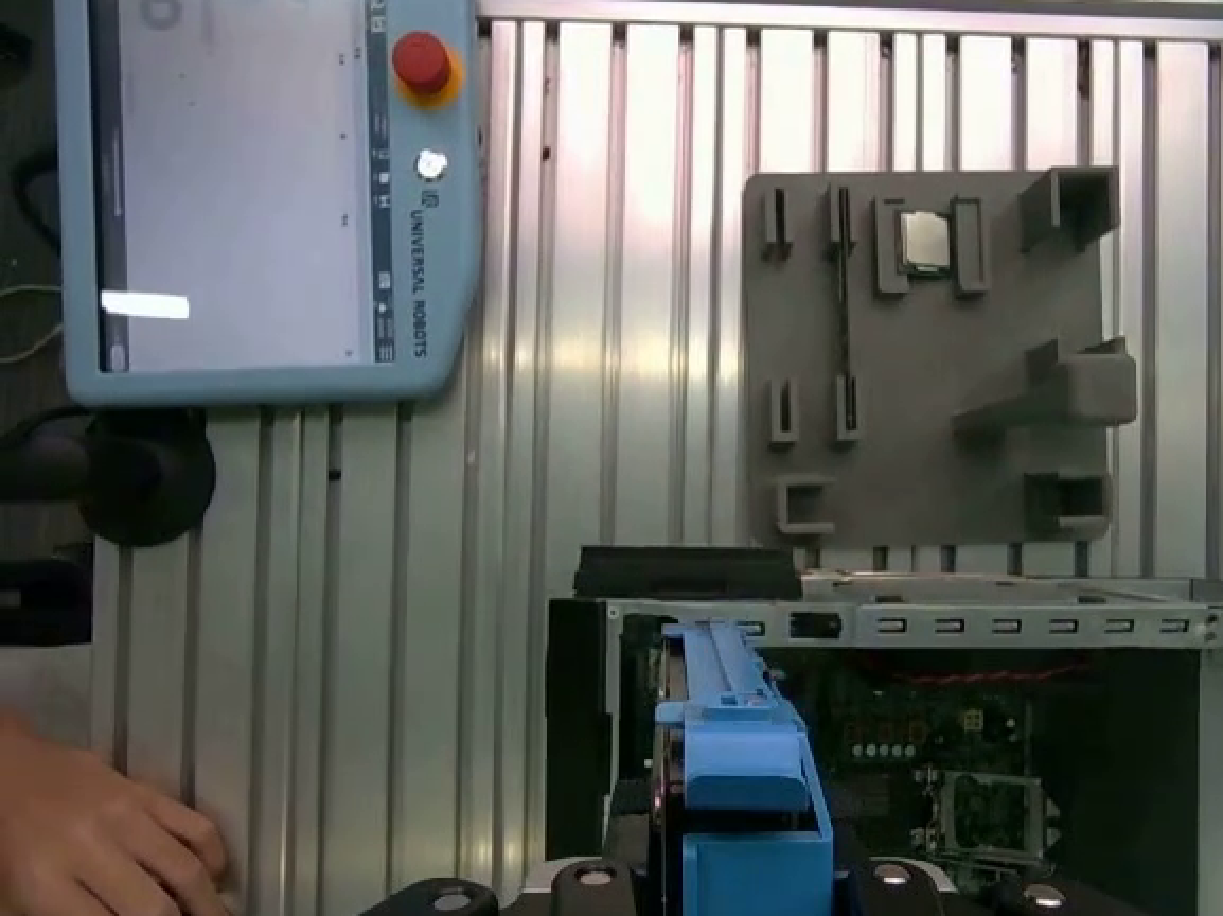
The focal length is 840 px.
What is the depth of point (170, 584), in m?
0.484
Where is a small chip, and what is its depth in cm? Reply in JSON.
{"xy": [923, 240], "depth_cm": 47.8}
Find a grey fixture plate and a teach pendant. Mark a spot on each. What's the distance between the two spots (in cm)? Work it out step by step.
Grey fixture plate: pixel (927, 467), depth ≈ 48.5 cm
Teach pendant: pixel (255, 181), depth ≈ 46.1 cm
Difference across the image ≈ 40.9 cm
Depth difference = 48.5 − 46.1 = 2.4 cm
Distance = √(difference across the image² + depth difference²) = √(40.9² + 2.4²) = 41.0 cm
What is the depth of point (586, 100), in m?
0.496
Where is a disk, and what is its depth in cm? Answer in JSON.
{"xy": [740, 798], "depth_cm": 12.0}
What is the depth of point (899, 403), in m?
0.485
